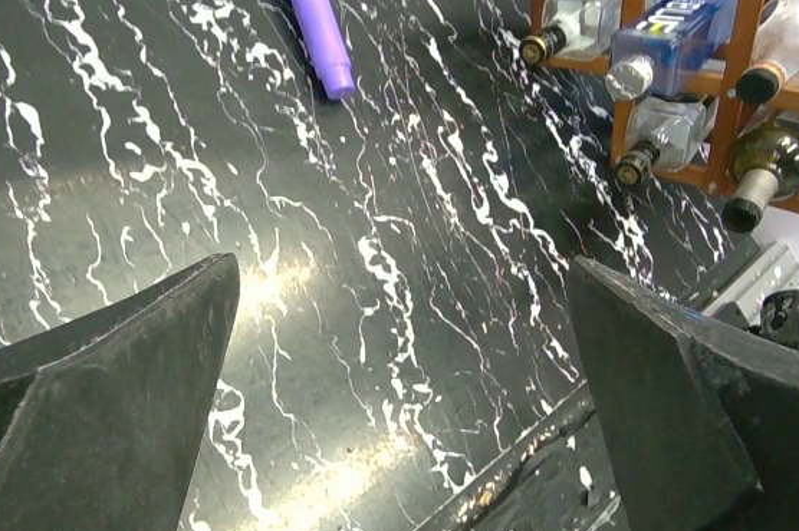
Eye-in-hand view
Operator: How far apart are the jaw tips and the black cap near (x=759, y=83)?
Robot: approx. 41.3 centimetres
Operator: How far apart are the jaw tips and the blue-tinted bottle near (x=660, y=50)?
Robot: approx. 42.2 centimetres
